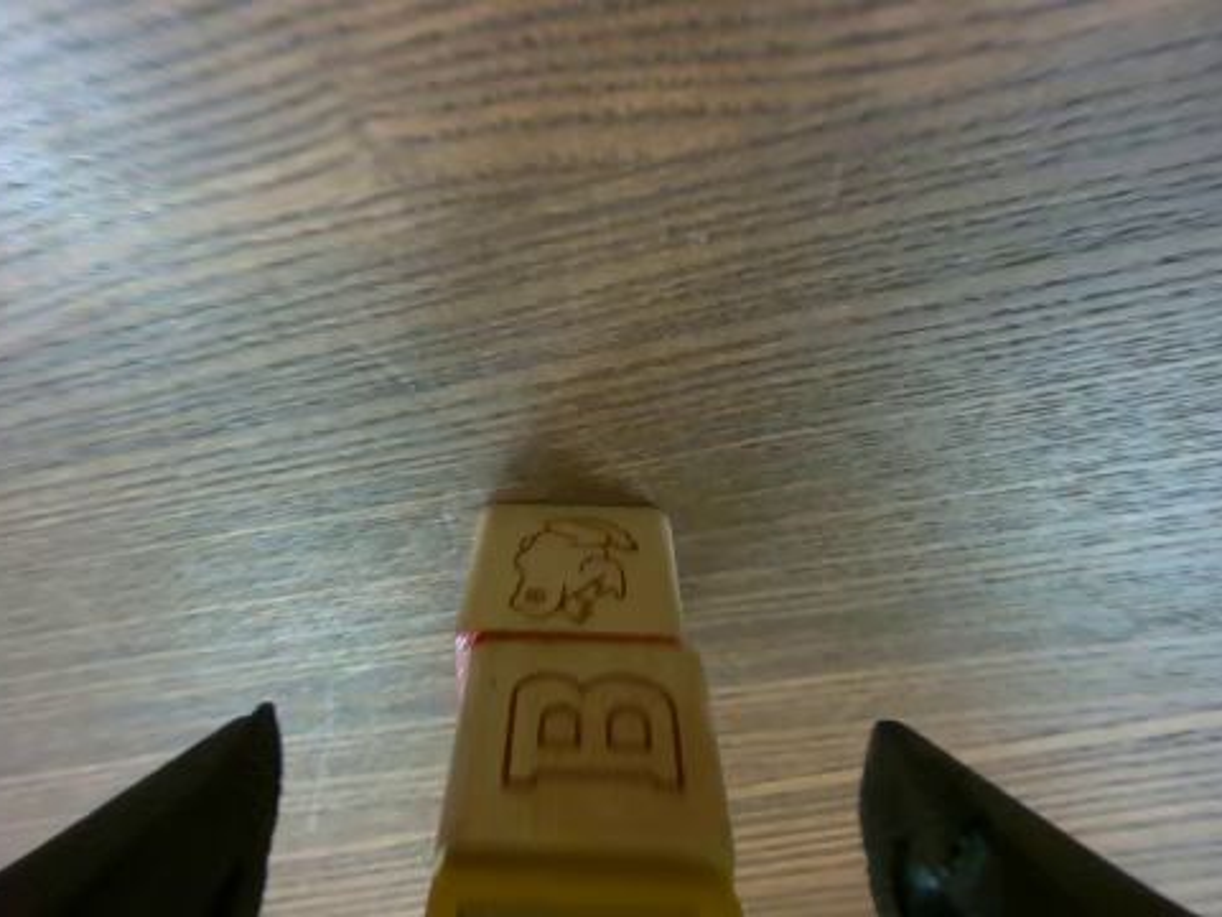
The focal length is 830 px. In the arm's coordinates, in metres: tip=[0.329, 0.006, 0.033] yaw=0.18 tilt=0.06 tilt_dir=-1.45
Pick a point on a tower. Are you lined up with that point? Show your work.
Tower: at (579, 727)
Where the gripper would land: (567, 760)
Error right in the picture ≈ 0.002 m
Error up in the picture ≈ 0.004 m
Picture right, in the arm's axes = (cos(yaw), sin(yaw)) = (cos(0.18), sin(0.18)) = (0.984, 0.179)
Picture up, in the arm's axes = (-sin(yaw), cos(yaw)) = (-0.179, 0.984)
Move = error right · picture right + error up · picture up = 0.002 · (0.984, 0.179) + 0.004 · (-0.179, 0.984) = (0.001, 0.004) m
Goal = tip + move = (0.329, 0.006) + (0.001, 0.004) = (0.330, 0.010) m
Distance to move = √(0.001² + 0.004²) = 0.004 m
Lined up (within 0.02 m)? 0.004 < 0.02, so yes
